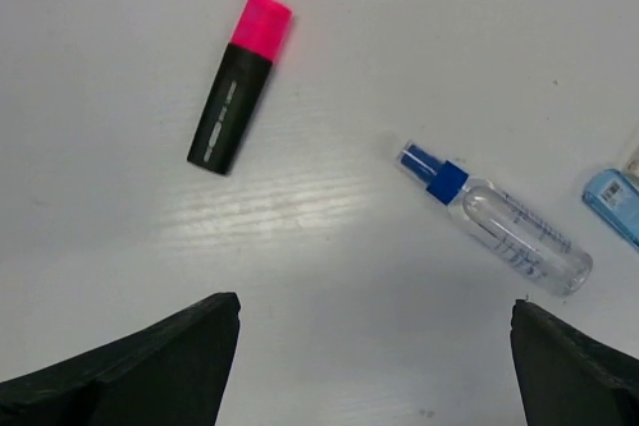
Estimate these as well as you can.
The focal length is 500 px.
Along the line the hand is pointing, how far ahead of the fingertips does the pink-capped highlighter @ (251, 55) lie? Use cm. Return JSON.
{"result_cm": 18.1}
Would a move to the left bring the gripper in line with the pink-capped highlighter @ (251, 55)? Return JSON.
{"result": true}
